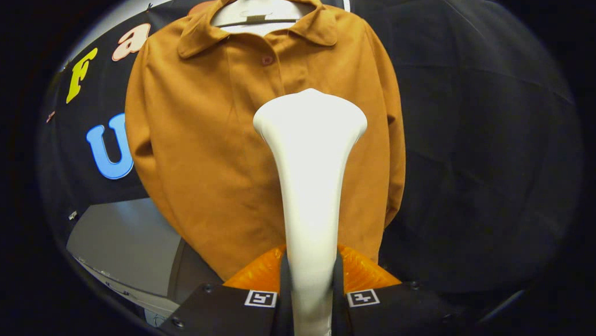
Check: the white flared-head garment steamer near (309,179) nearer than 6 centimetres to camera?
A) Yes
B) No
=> B
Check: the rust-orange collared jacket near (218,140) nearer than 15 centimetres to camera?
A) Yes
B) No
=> B
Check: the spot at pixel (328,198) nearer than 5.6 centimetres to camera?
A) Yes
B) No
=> B
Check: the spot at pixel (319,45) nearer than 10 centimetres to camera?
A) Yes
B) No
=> B
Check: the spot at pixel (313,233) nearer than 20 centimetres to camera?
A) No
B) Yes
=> B
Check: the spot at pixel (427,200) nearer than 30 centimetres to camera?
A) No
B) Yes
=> A
